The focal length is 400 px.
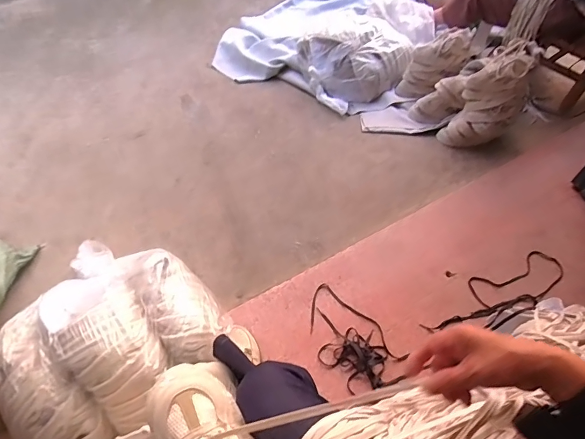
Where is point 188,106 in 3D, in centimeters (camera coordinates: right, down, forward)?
(-39.1, -42.5, 155.4)

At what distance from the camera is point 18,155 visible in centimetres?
136.0

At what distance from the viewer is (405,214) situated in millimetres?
1271

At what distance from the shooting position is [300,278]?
1075mm

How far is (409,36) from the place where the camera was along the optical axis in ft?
6.101

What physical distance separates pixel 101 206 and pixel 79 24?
48.13 inches

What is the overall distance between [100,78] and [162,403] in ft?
5.118

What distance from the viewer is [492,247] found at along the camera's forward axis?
3.904ft

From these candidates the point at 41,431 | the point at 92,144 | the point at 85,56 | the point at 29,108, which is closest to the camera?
the point at 41,431

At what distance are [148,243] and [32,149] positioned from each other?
1.940 feet

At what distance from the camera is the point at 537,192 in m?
1.287

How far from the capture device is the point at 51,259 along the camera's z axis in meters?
1.132

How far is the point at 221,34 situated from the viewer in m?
1.912

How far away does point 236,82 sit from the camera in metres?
1.705

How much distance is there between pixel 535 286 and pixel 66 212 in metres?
1.388

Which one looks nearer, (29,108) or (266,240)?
(266,240)

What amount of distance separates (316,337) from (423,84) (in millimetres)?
1178

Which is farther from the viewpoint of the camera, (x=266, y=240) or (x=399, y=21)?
(x=399, y=21)

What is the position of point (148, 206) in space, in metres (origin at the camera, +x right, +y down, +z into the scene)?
(-0.432, -0.037, 1.235)

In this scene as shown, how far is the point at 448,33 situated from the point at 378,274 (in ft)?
3.500

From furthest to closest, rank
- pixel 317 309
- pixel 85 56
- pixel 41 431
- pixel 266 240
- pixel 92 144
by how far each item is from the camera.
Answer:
pixel 85 56, pixel 92 144, pixel 266 240, pixel 317 309, pixel 41 431

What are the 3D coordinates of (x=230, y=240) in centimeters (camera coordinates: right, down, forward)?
(-17.3, 6.0, 114.3)

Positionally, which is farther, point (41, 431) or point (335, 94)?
point (335, 94)
